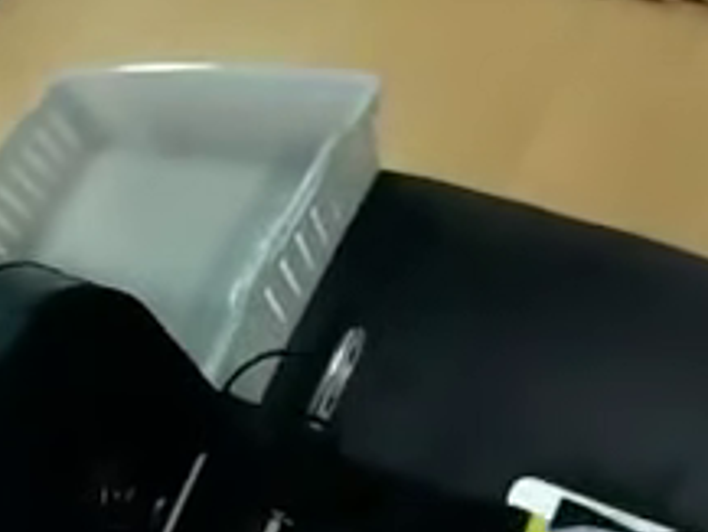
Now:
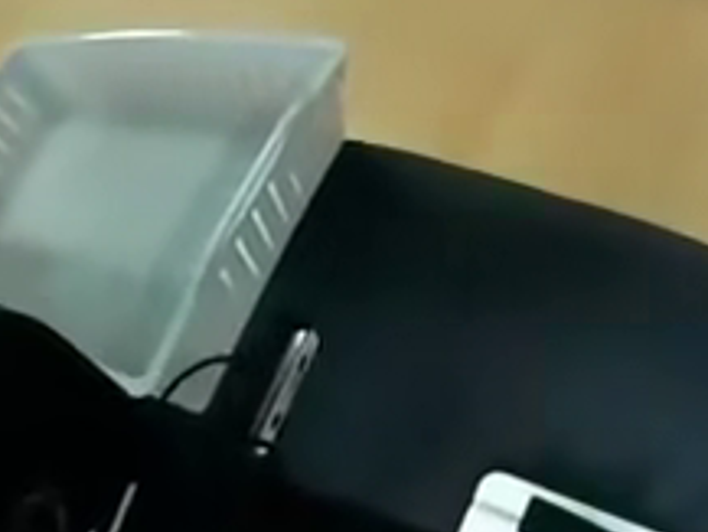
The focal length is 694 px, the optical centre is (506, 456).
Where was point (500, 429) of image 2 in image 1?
[532, 439]
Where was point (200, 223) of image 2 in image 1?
[244, 246]
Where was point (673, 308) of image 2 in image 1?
[692, 323]
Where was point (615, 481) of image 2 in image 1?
[641, 485]
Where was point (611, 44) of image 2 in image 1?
[632, 76]
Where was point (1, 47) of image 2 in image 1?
[36, 78]
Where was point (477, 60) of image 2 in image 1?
[501, 94]
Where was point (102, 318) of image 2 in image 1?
hidden
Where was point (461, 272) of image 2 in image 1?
[492, 292]
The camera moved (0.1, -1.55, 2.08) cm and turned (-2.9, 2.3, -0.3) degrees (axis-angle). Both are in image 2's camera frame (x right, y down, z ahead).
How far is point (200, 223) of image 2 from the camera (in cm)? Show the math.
In image 1: (244, 246)
Lens distortion: too large to triangulate
Estimated depth ≈ 41.6 cm
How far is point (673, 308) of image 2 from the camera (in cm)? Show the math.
In image 1: (692, 323)
Lens distortion: too large to triangulate
Estimated depth ≈ 38.5 cm
